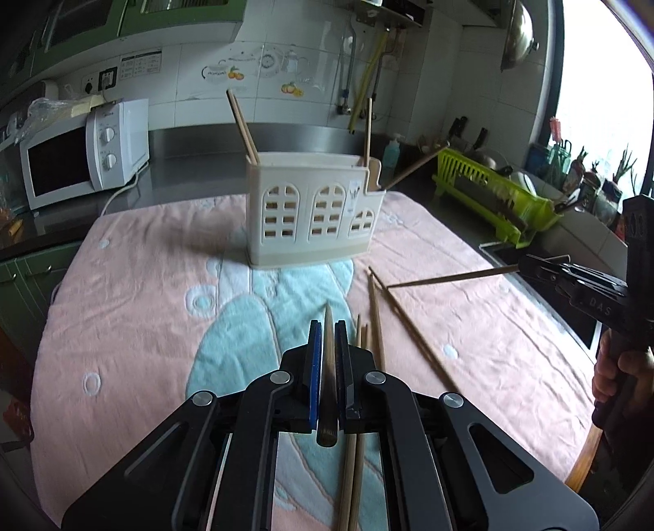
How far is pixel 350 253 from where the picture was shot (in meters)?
0.39

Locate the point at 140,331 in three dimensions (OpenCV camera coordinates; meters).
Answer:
(-0.205, 0.073, 0.210)

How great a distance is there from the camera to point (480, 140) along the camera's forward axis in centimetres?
87.2

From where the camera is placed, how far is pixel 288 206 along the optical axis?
295 millimetres

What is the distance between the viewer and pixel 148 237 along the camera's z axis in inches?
13.38

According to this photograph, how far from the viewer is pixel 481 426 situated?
5.0cm

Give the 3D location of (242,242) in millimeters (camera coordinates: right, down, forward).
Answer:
(-136, -35, 375)

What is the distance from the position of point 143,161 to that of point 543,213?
4.389 ft

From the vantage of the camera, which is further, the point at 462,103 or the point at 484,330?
the point at 462,103

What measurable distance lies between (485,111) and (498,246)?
697mm

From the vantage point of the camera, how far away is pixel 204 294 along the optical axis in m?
0.28

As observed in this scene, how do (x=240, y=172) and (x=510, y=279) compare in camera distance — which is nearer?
(x=510, y=279)

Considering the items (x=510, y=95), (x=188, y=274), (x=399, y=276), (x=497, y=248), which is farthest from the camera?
(x=510, y=95)

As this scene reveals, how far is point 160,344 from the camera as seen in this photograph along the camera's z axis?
20.7 cm

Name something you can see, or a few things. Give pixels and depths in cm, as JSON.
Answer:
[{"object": "cream holder", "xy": [311, 213], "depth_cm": 31.0}, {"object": "dark counter", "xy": [198, 174], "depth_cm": 63.3}]

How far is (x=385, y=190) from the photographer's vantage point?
1.146ft

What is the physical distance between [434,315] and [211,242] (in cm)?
34.2

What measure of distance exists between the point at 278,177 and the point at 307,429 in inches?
9.96
